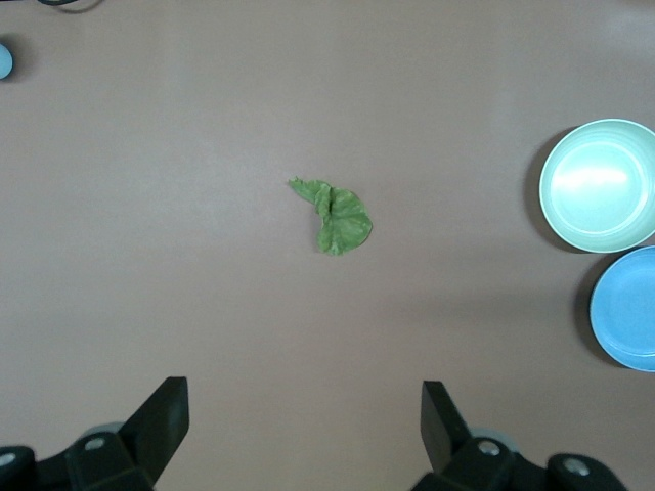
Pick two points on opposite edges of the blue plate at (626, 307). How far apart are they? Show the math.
True span: about 16.7 cm
Opposite edges: (621, 257), (621, 364)
Span in pixels = 364 - 257 = 107 px
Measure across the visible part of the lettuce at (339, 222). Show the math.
True span: about 12.0 cm
Opposite edges: (320, 180), (352, 249)
Span in pixels = sqrt((352 - 320)^2 + (249 - 180)^2) = 76 px
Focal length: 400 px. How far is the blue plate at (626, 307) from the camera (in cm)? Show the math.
Depth = focal length * true span / span in pixels = 400 * 16.7 / 107 = 62.4 cm
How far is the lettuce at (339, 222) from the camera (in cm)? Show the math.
Depth = focal length * true span / span in pixels = 400 * 12.0 / 76 = 63.2 cm
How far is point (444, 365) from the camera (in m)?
0.650
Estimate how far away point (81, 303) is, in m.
0.674
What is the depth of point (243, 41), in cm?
62.3
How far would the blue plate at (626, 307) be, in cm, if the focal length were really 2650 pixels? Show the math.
Depth = focal length * true span / span in pixels = 2650 * 16.7 / 107 = 413.6 cm
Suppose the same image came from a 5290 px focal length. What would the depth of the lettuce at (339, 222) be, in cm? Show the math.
Depth = focal length * true span / span in pixels = 5290 * 12.0 / 76 = 835.3 cm
